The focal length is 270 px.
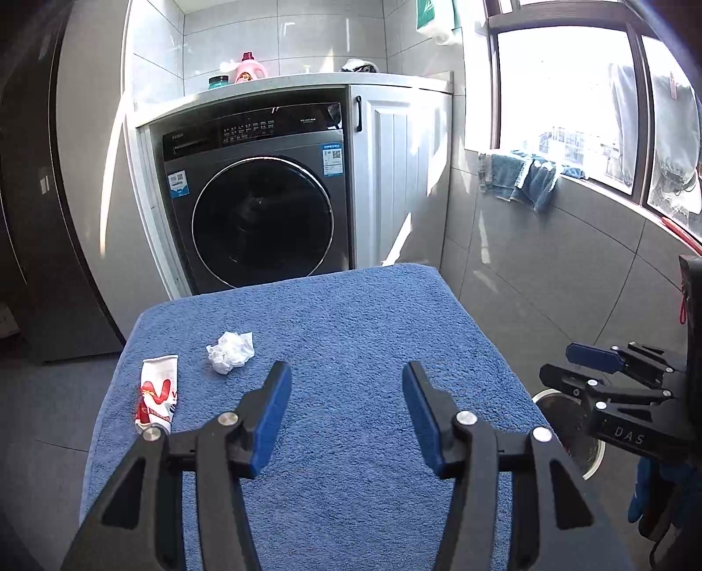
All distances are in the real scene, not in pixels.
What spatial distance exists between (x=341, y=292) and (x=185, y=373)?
28.5 cm

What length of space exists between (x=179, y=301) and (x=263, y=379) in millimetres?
282

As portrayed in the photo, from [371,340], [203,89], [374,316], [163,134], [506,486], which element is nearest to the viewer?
[506,486]

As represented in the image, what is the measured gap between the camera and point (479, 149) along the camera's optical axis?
2.614 feet

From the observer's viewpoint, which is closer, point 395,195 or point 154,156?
point 154,156

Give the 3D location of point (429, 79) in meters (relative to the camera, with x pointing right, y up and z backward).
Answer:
(0.297, 0.775, -0.702)

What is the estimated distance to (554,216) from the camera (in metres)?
0.531

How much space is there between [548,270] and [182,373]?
860 mm

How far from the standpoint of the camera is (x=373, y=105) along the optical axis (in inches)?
28.80

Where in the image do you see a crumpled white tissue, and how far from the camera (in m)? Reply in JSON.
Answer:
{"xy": [231, 352], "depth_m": 0.321}

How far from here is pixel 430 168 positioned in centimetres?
91.0

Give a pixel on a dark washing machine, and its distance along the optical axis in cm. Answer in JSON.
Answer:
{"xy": [258, 206], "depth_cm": 78.9}

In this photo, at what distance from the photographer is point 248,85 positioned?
59.7 centimetres

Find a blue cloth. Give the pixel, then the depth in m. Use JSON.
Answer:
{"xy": [523, 180], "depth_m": 0.572}

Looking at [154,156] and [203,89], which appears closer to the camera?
[154,156]

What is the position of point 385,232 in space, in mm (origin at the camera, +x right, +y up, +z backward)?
(151, 247, -1022)

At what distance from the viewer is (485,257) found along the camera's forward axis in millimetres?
871

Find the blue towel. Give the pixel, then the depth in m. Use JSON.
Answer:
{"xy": [352, 333], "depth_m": 0.382}

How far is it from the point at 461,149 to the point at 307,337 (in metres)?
0.895

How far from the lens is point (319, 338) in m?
0.374

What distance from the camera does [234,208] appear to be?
0.771 meters
